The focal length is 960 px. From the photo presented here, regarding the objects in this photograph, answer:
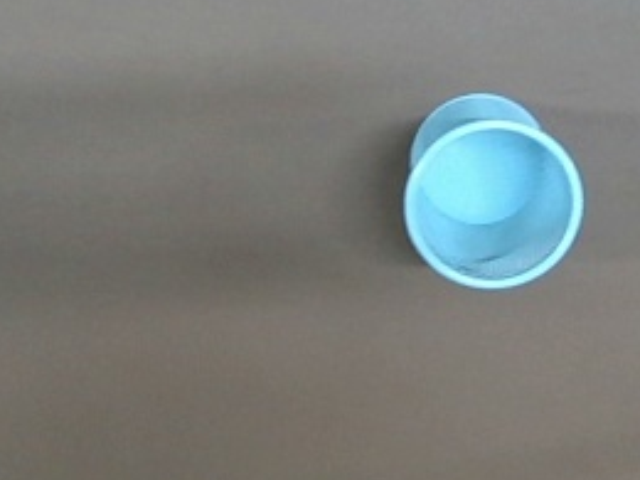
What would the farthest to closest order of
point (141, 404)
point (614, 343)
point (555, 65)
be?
point (141, 404), point (614, 343), point (555, 65)

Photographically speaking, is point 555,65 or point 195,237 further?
point 195,237

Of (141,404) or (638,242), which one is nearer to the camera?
(638,242)

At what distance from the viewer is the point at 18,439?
0.655 metres

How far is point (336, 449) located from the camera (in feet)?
2.090

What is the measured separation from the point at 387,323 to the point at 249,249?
99 mm

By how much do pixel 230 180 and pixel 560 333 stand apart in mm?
229

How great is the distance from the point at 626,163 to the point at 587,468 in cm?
20.6

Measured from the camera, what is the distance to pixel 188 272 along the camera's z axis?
2.000 ft

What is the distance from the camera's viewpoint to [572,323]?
59.8 centimetres

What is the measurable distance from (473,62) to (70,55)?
0.241 meters

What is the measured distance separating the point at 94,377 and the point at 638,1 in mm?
415

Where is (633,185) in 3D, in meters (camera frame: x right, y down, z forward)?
(0.191, -0.033, 0.569)

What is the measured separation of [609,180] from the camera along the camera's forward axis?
57.0 centimetres

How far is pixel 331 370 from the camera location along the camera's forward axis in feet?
2.038

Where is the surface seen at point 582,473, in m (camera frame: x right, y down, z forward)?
(0.174, 0.154, 0.628)

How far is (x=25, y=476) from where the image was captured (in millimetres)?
662

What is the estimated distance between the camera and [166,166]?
23.25 inches

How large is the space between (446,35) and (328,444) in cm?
27.7

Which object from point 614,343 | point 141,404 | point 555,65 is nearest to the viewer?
point 555,65

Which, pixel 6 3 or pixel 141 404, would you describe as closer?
pixel 6 3

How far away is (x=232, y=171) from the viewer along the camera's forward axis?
588mm

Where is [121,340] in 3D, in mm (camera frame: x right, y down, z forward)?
(-127, 65, 628)
